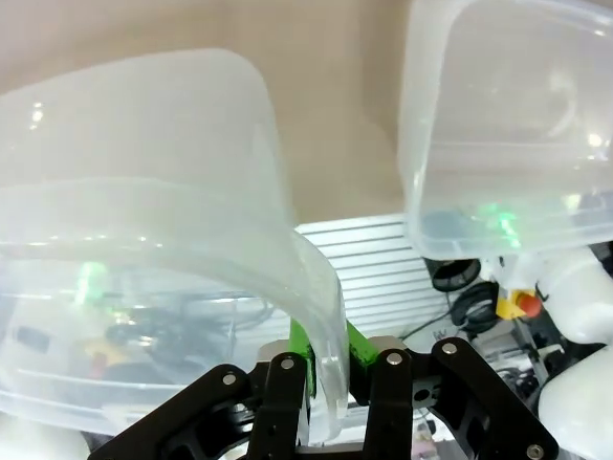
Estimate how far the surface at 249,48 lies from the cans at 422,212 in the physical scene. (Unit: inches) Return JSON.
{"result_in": null}
